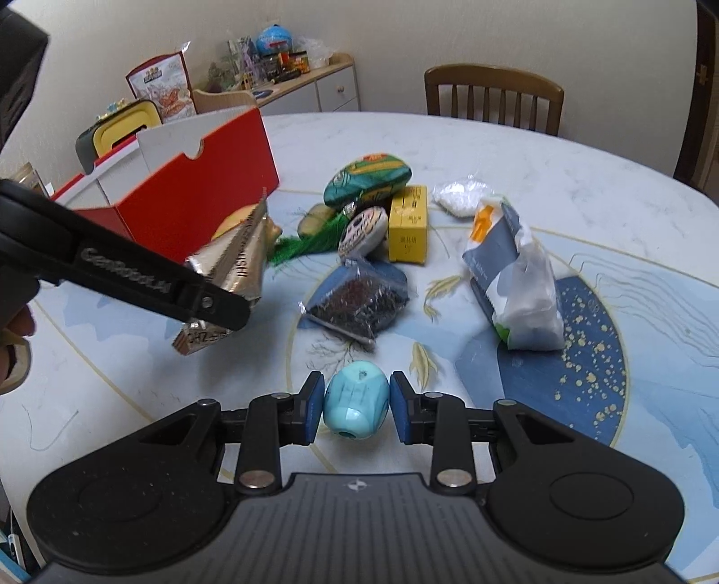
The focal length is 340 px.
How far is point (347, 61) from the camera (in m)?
1.021
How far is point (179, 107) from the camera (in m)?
0.614
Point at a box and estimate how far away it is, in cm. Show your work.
Pixel: (408, 211)
Opposite edges: (389, 223), (427, 224)
Size in pixels = √((427 - 389)² + (224 - 223)²) = 38 px
True size ≈ 3.1 cm
Distance from the camera = focal length · true size / size in pixels = 340 · 3.1 / 38 = 27.7 cm
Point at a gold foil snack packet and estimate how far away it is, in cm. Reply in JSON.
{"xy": [233, 260], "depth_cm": 14.8}
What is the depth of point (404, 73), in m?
0.999
